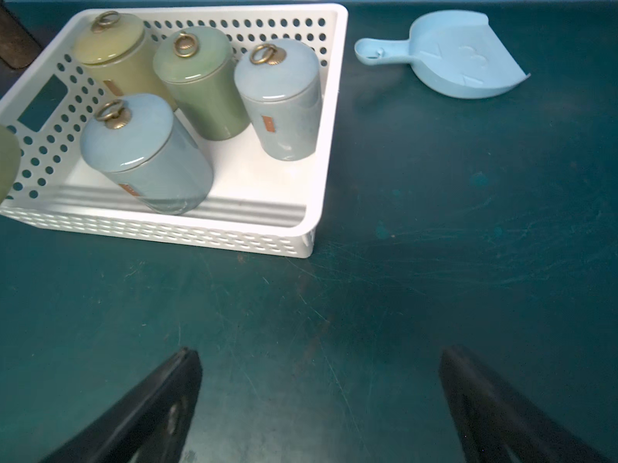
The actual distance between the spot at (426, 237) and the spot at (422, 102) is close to 176mm.
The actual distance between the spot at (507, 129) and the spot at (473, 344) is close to 235mm.
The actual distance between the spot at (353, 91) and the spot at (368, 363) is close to 304mm.
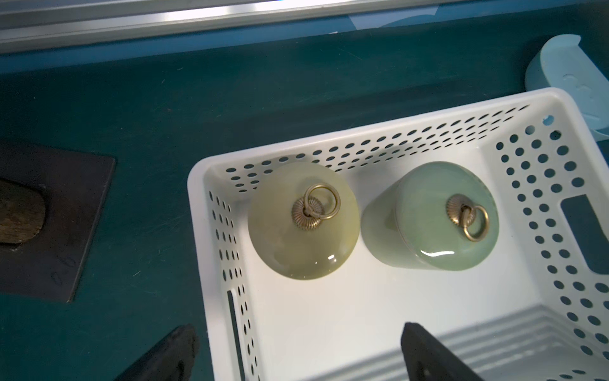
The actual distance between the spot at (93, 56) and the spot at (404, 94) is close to 386mm.
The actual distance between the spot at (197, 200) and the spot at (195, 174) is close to 18mm.
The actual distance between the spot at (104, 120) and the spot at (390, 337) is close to 390mm.
